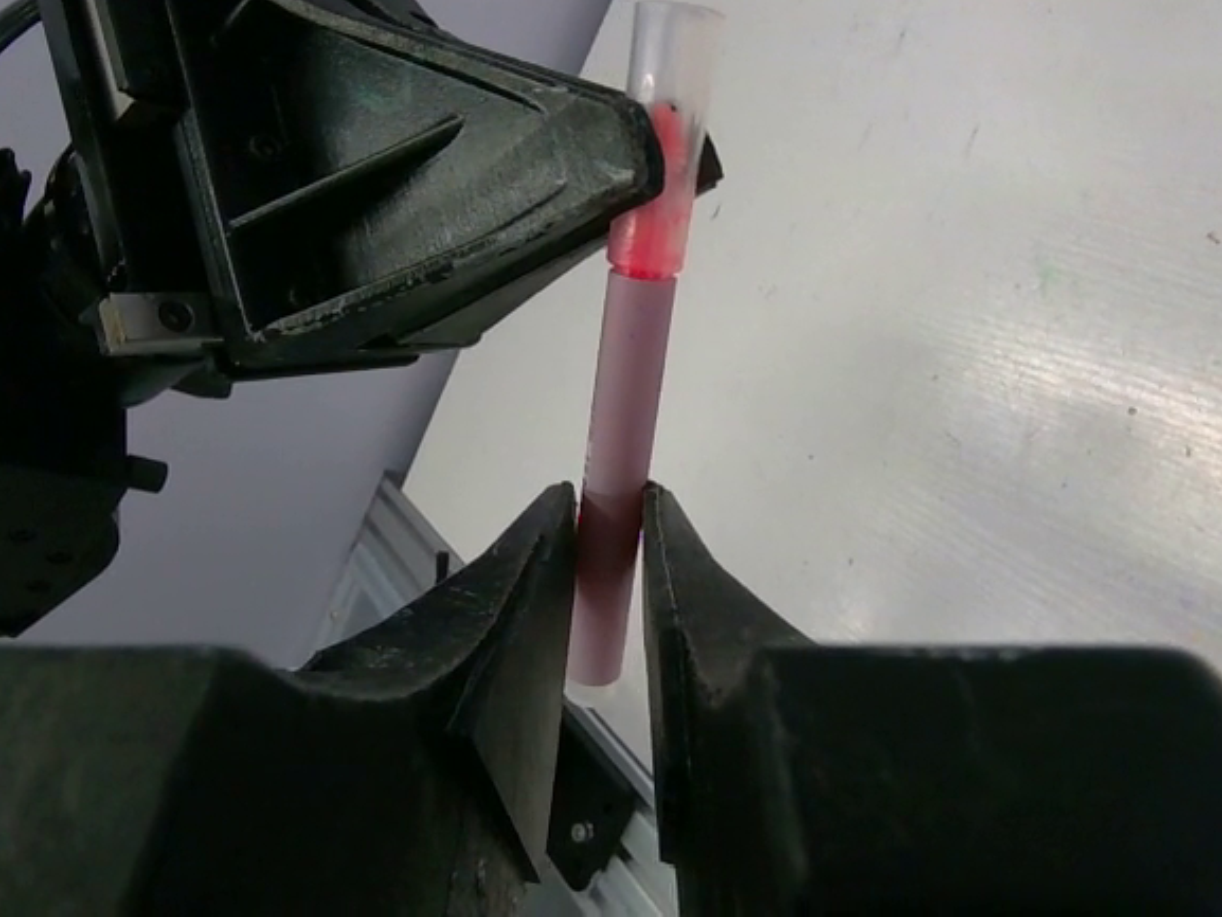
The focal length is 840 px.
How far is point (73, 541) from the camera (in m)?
0.24
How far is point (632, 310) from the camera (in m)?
0.13
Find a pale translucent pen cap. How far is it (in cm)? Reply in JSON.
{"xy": [676, 49], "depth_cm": 11.9}
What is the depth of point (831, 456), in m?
0.43
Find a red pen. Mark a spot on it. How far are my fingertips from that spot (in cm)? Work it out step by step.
Where the fingertips would meet: at (607, 508), depth: about 14.9 cm
Red pen: at (632, 380), depth: about 13.3 cm
Forward = object depth - fingertip depth = 13.3 - 14.9 = -1.6 cm
Right of the fingertips: about 0.4 cm
Down from the fingertips: about -2.2 cm
Straight-line distance = sqrt(forward^2 + right^2 + down^2) = sqrt((-1.6)^2 + 0.4^2 + (-2.2)^2) = 2.7 cm
